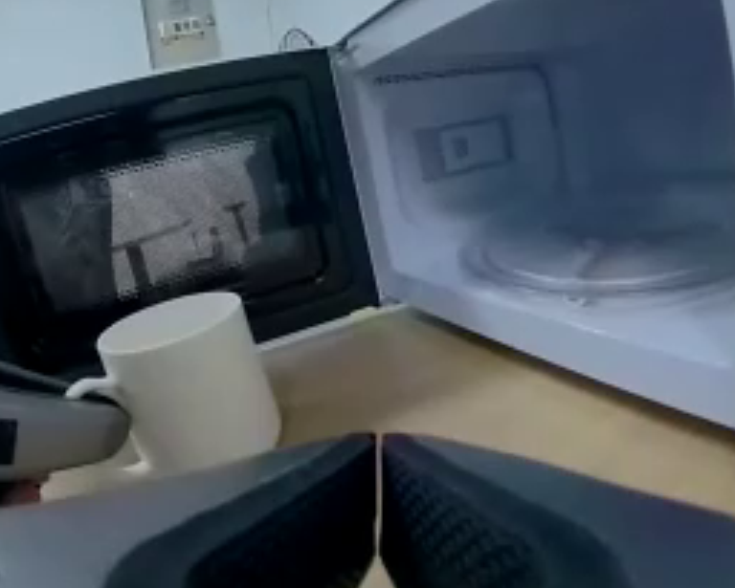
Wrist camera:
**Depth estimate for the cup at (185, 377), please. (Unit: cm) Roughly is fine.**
Approx. 20 cm.

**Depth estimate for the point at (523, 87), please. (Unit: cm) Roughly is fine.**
Approx. 43 cm.

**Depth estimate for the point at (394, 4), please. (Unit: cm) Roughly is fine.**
Approx. 24 cm.

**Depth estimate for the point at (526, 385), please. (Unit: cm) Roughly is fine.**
Approx. 26 cm.

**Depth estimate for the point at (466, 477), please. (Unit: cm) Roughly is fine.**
Approx. 9 cm.

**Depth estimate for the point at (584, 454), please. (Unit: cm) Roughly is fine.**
Approx. 20 cm.

